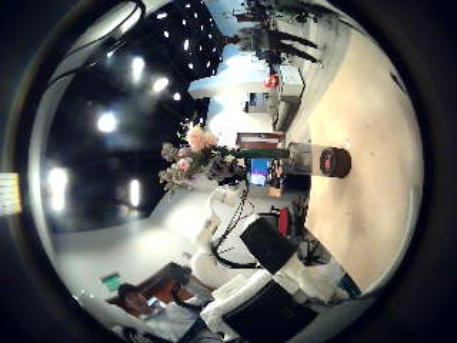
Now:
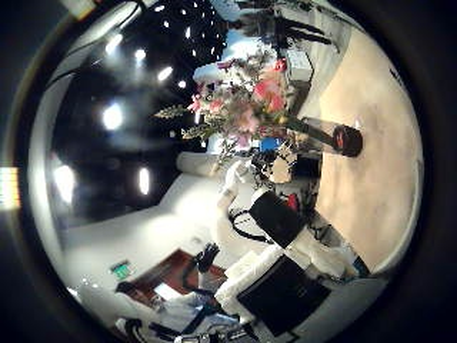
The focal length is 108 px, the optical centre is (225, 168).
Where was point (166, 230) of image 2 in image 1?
[156, 244]
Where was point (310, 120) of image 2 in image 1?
[297, 145]
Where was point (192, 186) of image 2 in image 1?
[182, 200]
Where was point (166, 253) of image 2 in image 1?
[156, 267]
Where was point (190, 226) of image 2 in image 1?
[180, 241]
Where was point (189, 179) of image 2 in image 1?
[179, 193]
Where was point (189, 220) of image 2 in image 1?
[179, 235]
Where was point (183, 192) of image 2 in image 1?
[172, 206]
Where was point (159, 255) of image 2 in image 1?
[149, 269]
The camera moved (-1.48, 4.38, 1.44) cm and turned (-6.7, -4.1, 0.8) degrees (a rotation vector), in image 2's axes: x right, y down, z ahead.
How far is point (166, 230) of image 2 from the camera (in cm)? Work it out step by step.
Match in image 1: (156, 244)
Lens distortion: too large to triangulate
Depth by eye ≈ 171.8 cm
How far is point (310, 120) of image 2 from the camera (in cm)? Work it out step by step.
Match in image 1: (297, 145)
Lens distortion: too large to triangulate
Depth by eye ≈ 29.1 cm
